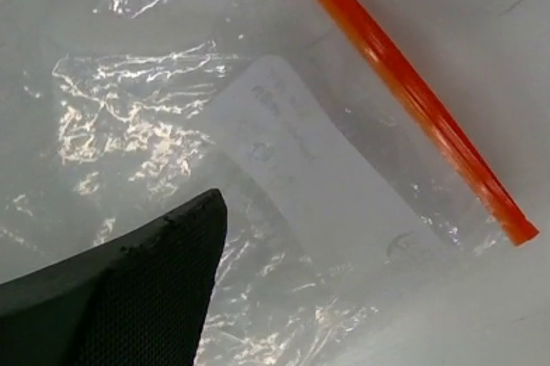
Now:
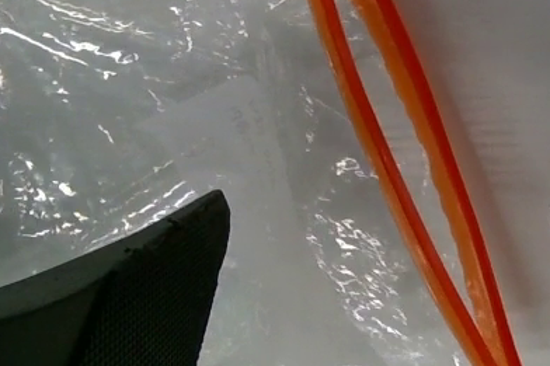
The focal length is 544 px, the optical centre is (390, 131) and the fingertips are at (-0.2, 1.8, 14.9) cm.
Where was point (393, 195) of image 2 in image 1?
[409, 98]
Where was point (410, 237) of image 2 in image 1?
[430, 125]
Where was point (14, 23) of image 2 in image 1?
[75, 82]
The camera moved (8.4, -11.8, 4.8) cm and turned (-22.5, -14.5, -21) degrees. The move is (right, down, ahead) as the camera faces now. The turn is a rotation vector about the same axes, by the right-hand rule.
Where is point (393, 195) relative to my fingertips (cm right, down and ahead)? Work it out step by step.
Match in image 1: (409, 98)
Lens distortion: small
Corrected for the turn = (409, 98) rotated by (22.5, 14.5, 21) degrees = (616, -98)
Parallax in y = -98 - 195 = -293 px
Pixels from centre = -98 - 131 = -229 px
Depth = (focal length × move down - pixels from centre × move ahead) / parallax = (544 × (-11.8) - (-229) × 4.8) / (-293) = (-6419.2 - (-1099.2)) / (-293) = -5320 / (-293) = 18.2 cm
Right of the camera = (x - centre x) × depth / focal length = (393 - 390) × 18.2 / 544 = 0.1 cm
Down from the camera = (y - centre y) × depth / focal length = (195 - 131) × 18.2 / 544 = 2.1 cm
Offset = (right, down, depth) - fingertips = (0.1, 2.1, 18.2) - (-0.2, 1.8, 14.9) = (0.3, 0.3, 3.3) cm
Between the fingers? no
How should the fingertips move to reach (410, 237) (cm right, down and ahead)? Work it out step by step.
Match in image 1: (430, 125)
Lens distortion: small
Corrected for the turn = (430, 125) rotated by (22.5, 14.5, 21) degrees = (624, -59)
Parallax in y = -59 - 237 = -296 px
Pixels from centre = -59 - 131 = -190 px
Depth = (focal length × move down - pixels from centre × move ahead) / parallax = (544 × (-11.8) - (-190) × 4.8) / (-296) = (-6419.2 - (-912)) / (-296) = -5507.2 / (-296) = 18.6 cm
Right of the camera = (x - centre x) × depth / focal length = (410 - 390) × 18.6 / 544 = 0.7 cm
Down from the camera = (y - centre y) × depth / focal length = (237 - 131) × 18.6 / 544 = 3.6 cm
Offset = (right, down, depth) - fingertips = (0.7, 3.6, 18.6) - (-0.2, 1.8, 14.9) = (0.9, 1.8, 3.7) cm
Between the fingers? no
